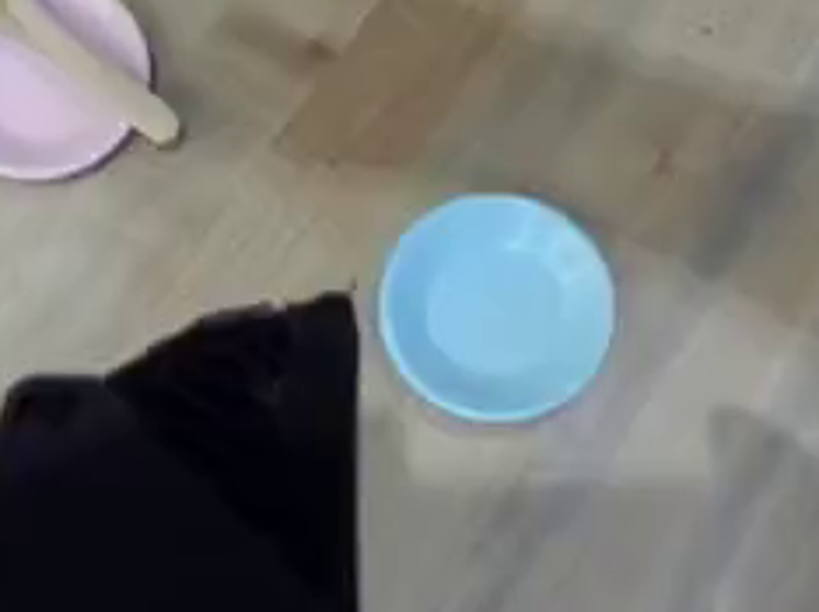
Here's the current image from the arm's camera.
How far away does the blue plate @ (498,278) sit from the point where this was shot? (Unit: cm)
About 43.9 cm from the camera.
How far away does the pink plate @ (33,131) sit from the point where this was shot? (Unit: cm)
About 46.3 cm from the camera.
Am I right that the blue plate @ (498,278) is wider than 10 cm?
Nope
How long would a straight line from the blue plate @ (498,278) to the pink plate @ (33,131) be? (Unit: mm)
approx 176 mm
